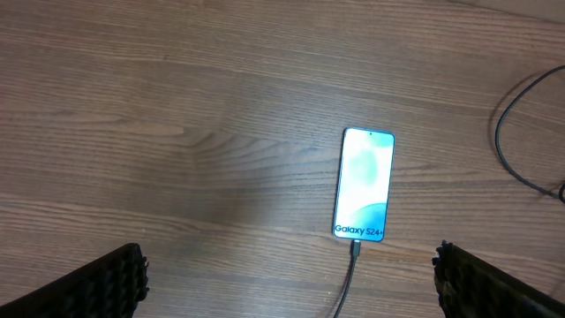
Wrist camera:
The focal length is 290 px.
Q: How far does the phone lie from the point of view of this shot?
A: about 412 mm
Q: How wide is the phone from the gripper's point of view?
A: about 75 mm
